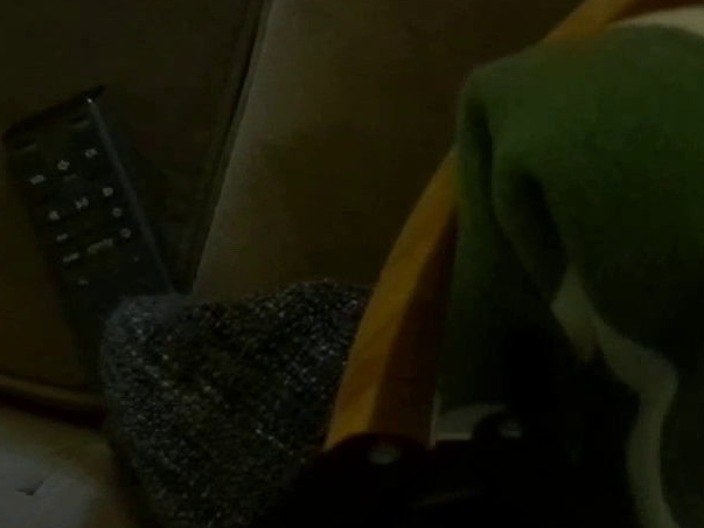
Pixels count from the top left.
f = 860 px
* **pixel (276, 424) or pixel (515, 238) farther away:** pixel (276, 424)
* **pixel (323, 296) observed depth (metres):** 0.304
* **pixel (245, 57) vs pixel (388, 431) nearer:** pixel (388, 431)
* **camera depth of pixel (359, 305) (metres):** 0.305
* **pixel (638, 339) z distance from camera (metres):** 0.128
* **dist pixel (638, 339) to pixel (359, 305) (metres):** 0.182
